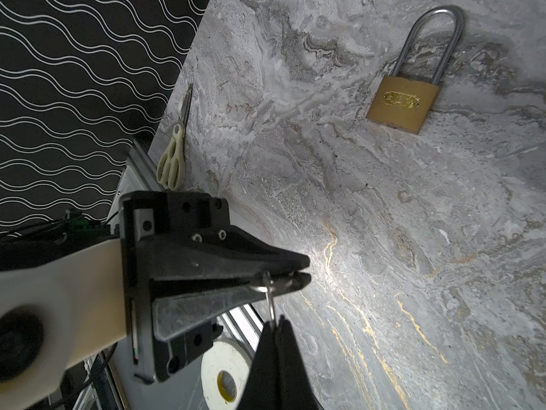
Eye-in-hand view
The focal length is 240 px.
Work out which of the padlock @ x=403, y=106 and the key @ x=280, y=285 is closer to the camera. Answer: the key
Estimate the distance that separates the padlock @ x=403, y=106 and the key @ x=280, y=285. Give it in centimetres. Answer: 22.6 cm
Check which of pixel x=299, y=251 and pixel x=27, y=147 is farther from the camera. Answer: pixel x=27, y=147
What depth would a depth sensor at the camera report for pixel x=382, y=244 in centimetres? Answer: 26.5 cm
